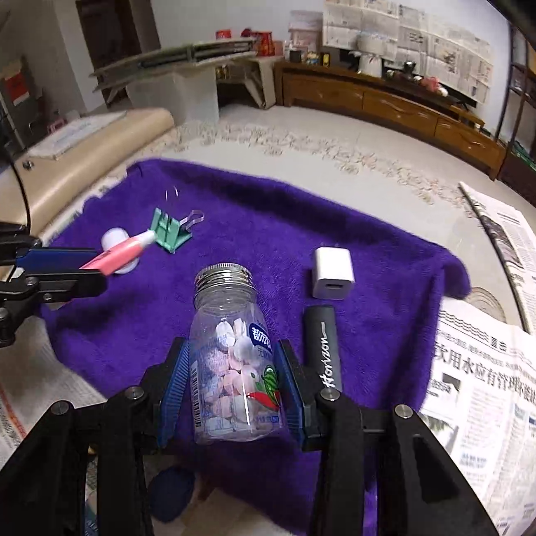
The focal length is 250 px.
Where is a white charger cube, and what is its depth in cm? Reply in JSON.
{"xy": [333, 266], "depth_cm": 16.4}
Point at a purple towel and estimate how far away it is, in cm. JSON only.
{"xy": [269, 226], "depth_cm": 22.8}
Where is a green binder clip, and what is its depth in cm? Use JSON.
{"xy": [172, 233], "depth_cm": 21.8}
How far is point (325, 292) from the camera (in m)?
0.171
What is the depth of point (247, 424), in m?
0.077
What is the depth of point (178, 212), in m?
0.257
